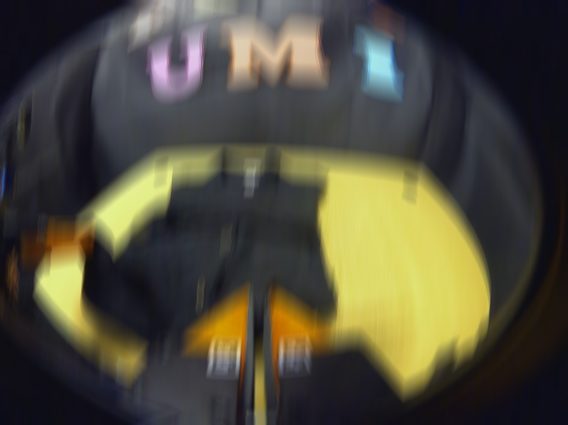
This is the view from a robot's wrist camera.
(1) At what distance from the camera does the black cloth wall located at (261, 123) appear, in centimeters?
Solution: 63.3
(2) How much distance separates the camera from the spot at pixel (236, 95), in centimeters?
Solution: 56.1
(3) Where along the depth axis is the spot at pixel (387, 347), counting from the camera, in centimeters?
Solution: 15.7
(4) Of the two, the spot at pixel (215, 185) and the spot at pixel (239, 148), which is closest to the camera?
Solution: spot at pixel (215, 185)
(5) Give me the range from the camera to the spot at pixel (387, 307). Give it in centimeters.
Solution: 20.9
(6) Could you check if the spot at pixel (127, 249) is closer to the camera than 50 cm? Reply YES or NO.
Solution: YES
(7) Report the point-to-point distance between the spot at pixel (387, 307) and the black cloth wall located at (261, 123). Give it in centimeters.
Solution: 69.0
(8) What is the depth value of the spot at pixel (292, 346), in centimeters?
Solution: 7.2
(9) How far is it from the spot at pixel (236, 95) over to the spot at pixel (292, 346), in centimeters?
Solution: 75.0
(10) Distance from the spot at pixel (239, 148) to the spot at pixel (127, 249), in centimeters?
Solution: 57.8
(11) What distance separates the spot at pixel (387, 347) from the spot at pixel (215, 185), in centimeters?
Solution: 47.4
